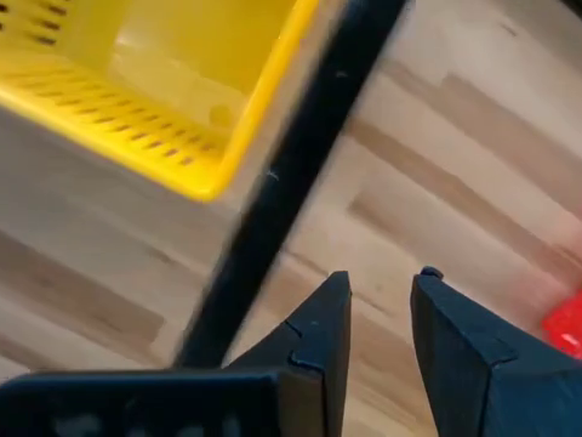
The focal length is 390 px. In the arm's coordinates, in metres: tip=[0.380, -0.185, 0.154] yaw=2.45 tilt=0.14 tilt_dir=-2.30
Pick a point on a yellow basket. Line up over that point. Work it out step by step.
Yellow basket: pixel (146, 77)
Where the gripper would land: (361, 194)
Gap right in the image ≈ -0.134 m
Gap up in the image ≈ 0.075 m
Image right, in the arm's axes = (cos(yaw), sin(yaw)) = (cos(2.45), sin(2.45)) = (-0.770, 0.638)
Image up, in the arm's axes = (-sin(yaw), cos(yaw)) = (-0.638, -0.770)
Move = gap right · image right + gap up · image up = -0.134 · (-0.770, 0.638) + 0.075 · (-0.638, -0.770) = (0.055, -0.143) m
Target = tip + move = (0.380, -0.185) + (0.055, -0.143) = (0.435, -0.328) m
Distance to move = √(0.055² + (-0.143)²) = 0.153 m
Lined up before moving (within 0.02 m)? 0.153 ≥ 0.02, so no
